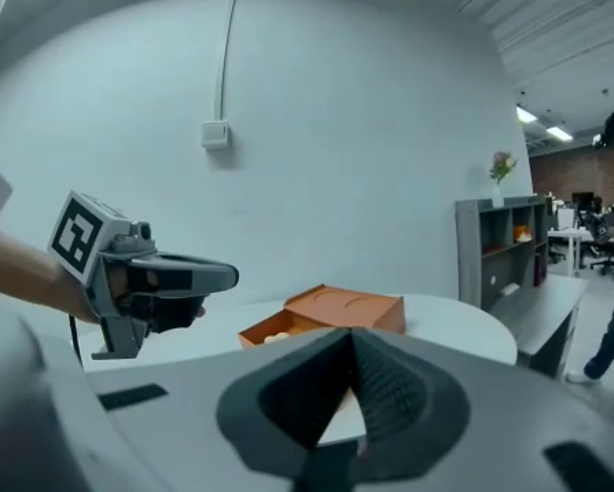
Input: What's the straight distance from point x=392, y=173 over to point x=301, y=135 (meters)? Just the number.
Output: 0.391
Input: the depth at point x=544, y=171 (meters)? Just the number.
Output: 2.360
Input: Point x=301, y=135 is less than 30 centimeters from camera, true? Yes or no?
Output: no
